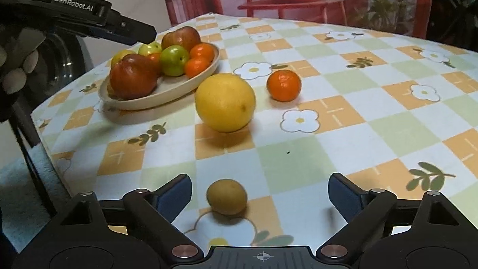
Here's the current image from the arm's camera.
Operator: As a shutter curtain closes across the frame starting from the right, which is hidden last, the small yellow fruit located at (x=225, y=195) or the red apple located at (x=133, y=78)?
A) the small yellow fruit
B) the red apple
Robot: B
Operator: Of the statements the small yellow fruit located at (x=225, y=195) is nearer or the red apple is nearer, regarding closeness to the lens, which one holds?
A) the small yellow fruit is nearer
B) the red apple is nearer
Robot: A
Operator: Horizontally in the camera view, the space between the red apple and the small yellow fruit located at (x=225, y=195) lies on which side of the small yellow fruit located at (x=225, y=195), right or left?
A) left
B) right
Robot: A
